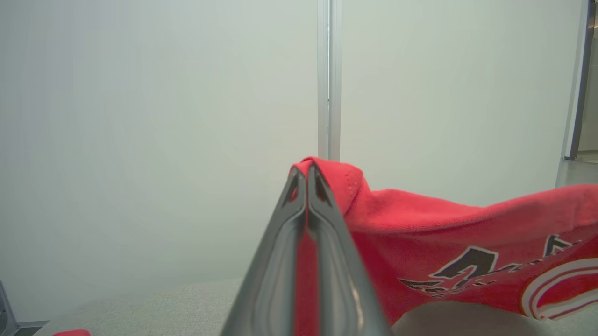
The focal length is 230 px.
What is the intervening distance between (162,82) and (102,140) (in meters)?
0.193

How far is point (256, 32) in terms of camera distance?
0.524m

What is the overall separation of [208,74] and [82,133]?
31.2cm

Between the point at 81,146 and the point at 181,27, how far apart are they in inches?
13.87

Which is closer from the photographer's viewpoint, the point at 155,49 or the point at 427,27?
the point at 155,49

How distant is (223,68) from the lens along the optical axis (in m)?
0.532

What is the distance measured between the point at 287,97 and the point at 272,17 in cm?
18.3

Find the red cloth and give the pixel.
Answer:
(420, 233)

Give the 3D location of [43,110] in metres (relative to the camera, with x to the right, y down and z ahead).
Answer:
(-0.553, -0.111, 0.467)

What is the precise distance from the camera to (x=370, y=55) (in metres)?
0.589

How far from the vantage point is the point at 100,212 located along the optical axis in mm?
538

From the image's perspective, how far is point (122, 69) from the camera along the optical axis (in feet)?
1.593

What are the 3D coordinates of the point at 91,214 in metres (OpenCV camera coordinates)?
(-0.500, 0.129, 0.535)

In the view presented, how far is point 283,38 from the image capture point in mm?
541

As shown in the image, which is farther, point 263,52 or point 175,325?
point 263,52

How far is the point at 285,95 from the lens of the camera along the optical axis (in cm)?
58.0

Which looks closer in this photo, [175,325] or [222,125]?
[175,325]

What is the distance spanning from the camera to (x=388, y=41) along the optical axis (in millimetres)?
589
